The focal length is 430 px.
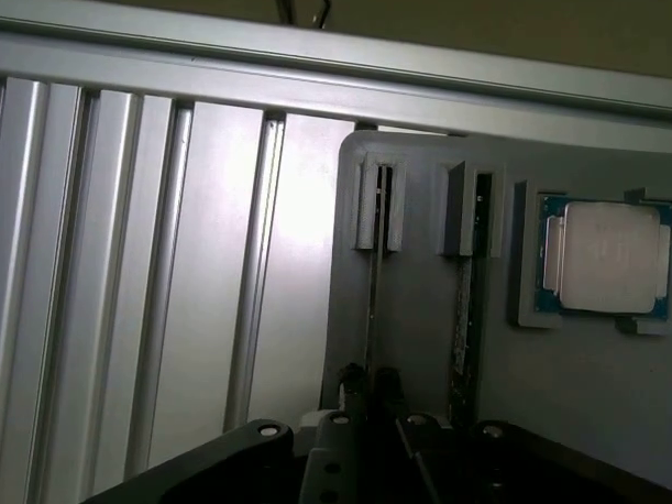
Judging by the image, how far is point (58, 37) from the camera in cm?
18.9

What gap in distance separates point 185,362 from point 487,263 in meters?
0.13

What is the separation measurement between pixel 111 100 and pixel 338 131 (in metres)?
0.10

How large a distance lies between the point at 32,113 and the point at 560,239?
0.751 ft

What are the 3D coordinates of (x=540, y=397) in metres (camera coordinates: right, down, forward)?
(0.087, 0.062, 0.183)

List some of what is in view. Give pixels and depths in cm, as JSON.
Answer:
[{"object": "ram", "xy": [372, 304], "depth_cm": 17.7}, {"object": "processor", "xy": [604, 256], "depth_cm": 17.3}]

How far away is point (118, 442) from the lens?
183mm

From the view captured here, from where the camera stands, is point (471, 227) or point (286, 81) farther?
point (286, 81)

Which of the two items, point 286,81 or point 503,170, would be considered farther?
point 286,81

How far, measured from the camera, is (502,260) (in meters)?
0.18

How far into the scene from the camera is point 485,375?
0.18m

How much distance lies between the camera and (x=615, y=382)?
18.4cm

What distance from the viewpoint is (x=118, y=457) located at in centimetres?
18.3

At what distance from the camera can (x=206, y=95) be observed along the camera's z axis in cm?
18.8

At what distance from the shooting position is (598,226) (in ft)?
0.57

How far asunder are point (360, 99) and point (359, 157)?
0.03m

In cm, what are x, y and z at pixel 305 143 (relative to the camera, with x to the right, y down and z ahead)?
(-1.4, -4.7, 19.0)
